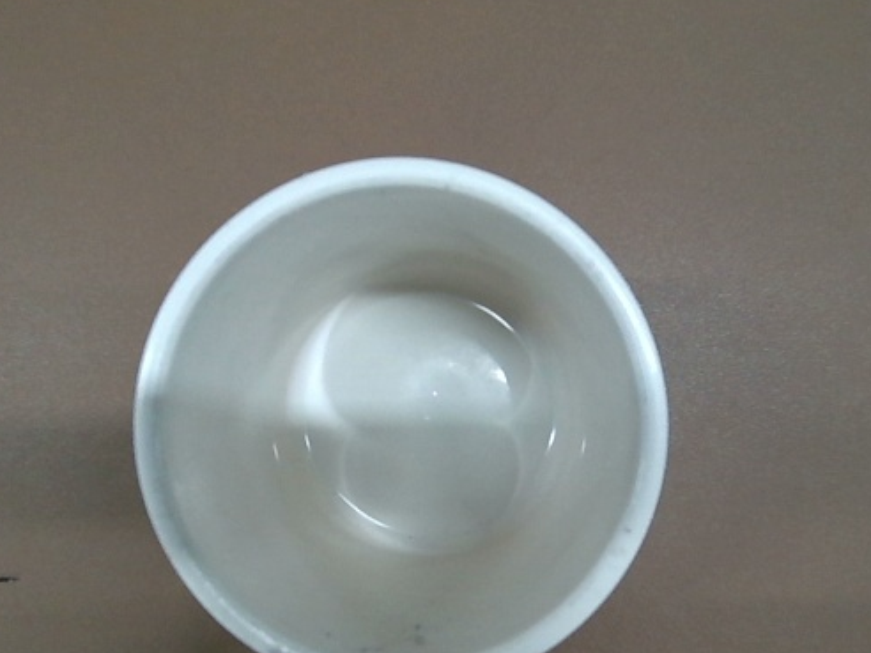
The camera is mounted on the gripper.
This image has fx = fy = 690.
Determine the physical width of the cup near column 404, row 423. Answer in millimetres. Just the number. 96
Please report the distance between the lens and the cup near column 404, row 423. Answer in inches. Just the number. 7.3
